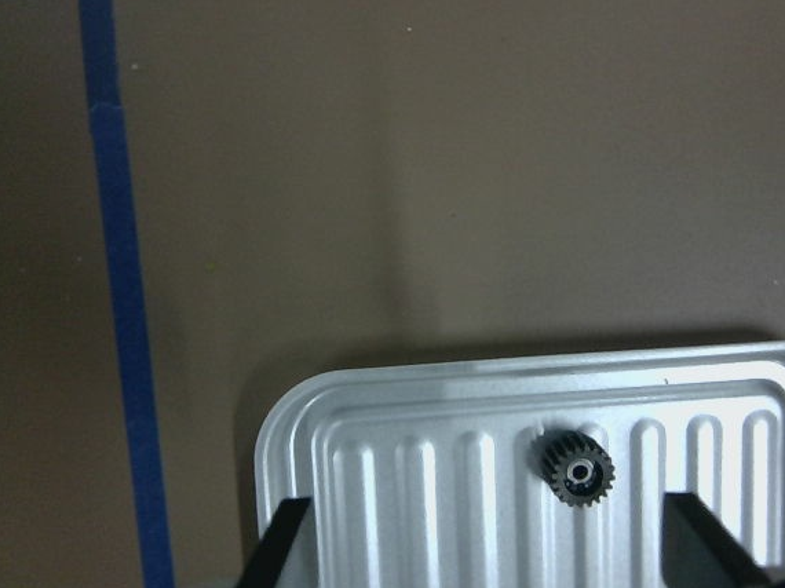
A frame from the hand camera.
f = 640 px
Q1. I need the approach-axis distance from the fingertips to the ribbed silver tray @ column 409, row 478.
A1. Close to 53 mm.

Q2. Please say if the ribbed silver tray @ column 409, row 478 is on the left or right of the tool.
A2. Pretty sure it's left.

